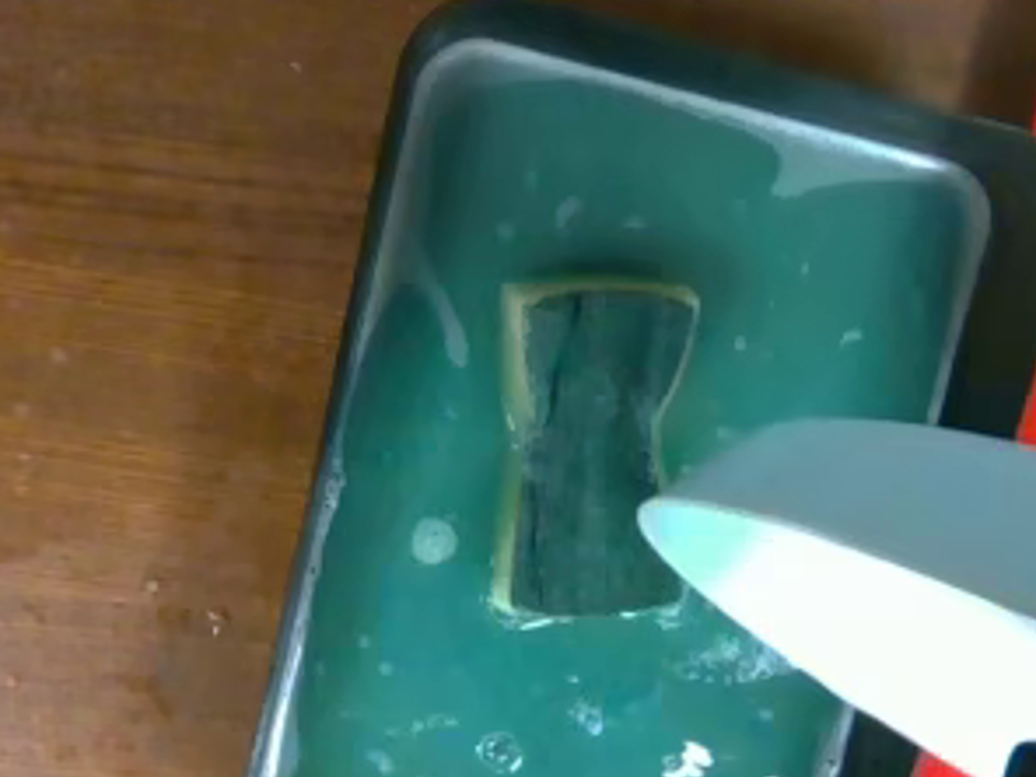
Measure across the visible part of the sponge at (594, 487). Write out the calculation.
Real size ~ 9.3 cm
Opposite edges: (590, 612), (602, 280)
Size in pixels = sqrt((602 - 590)**2 + (612 - 280)**2) = 332 px
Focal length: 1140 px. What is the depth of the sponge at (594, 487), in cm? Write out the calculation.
Depth = focal length * real size / size in pixels = 1140 * 9.3 / 332 = 31.9 cm
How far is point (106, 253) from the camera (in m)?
0.319
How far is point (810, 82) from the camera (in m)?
0.305
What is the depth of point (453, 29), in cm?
30.5
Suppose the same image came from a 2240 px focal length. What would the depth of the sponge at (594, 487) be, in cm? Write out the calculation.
Depth = focal length * real size / size in pixels = 2240 * 9.3 / 332 = 62.7 cm
